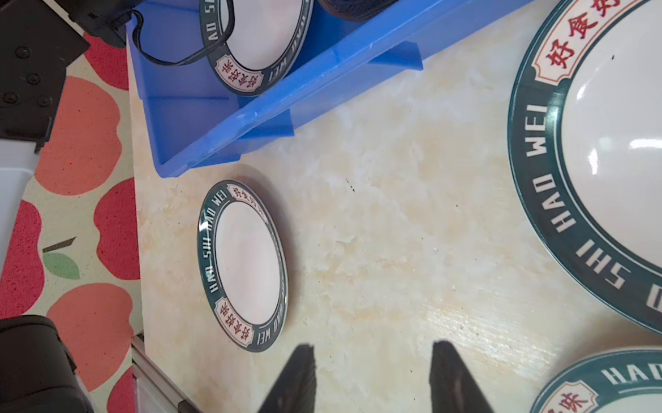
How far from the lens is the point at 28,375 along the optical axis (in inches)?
12.28

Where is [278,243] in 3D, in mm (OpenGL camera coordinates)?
(-48, -31, -389)

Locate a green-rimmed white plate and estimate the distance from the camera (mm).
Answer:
[262,17], 354 mm

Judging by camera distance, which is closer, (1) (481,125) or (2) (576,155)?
(2) (576,155)

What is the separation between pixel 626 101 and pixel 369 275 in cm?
22.3

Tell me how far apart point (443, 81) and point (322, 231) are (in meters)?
0.178

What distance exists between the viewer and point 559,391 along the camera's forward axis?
218mm

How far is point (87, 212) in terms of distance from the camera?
72.7 centimetres

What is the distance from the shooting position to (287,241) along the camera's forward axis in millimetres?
410

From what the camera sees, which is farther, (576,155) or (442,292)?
(442,292)

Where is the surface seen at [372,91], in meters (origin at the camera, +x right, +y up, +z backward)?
(0.035, 0.088, -0.297)

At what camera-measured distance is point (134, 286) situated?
809mm

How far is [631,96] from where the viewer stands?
0.172m

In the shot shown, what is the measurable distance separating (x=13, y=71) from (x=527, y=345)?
1.064 ft

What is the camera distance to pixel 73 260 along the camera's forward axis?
0.728 m

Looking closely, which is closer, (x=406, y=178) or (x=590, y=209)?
(x=590, y=209)

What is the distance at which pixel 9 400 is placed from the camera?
29.5cm

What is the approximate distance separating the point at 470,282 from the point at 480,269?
12mm
